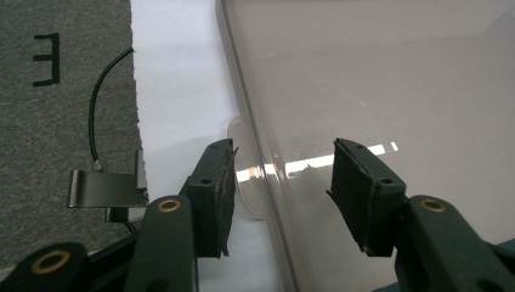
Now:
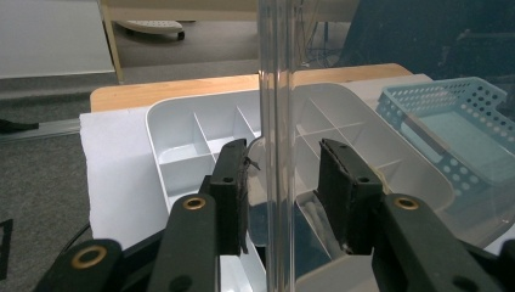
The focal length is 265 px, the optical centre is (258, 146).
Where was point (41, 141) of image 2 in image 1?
out of view
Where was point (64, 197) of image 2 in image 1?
[105, 21]
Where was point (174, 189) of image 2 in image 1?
out of view
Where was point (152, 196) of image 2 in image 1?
out of view
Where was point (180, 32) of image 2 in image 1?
out of view
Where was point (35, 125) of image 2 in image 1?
out of view
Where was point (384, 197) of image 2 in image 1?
on the gripper
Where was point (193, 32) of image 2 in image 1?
out of view
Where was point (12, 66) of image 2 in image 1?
out of view
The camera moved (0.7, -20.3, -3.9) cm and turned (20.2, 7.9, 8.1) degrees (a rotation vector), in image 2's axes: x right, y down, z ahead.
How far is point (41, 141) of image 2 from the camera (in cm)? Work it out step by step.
Match in image 1: out of view, so can't triangulate
Depth by eye ≈ 106.6 cm
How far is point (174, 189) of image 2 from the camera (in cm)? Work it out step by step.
Match in image 1: out of view, so can't triangulate
Depth by eye ≈ 31.0 cm
